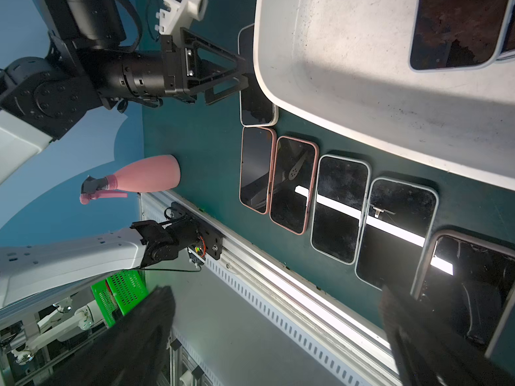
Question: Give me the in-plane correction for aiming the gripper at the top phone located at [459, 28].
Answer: 7.1 in right, 4.5 in up

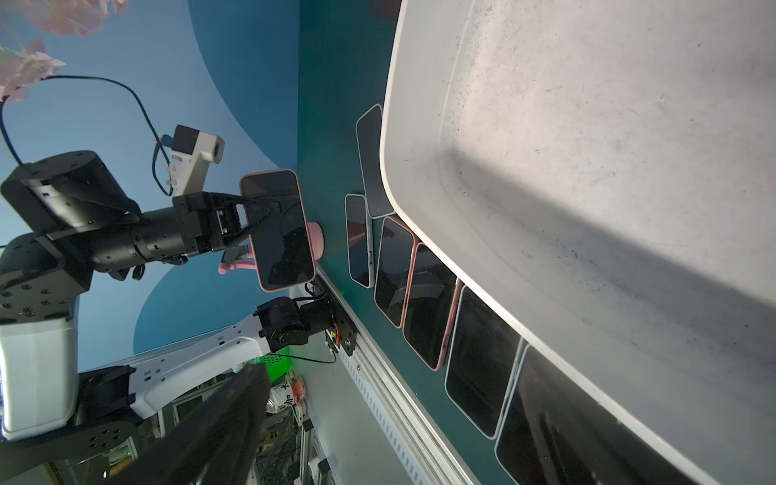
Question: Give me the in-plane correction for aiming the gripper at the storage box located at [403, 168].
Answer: 0.6 in right, 0.6 in up

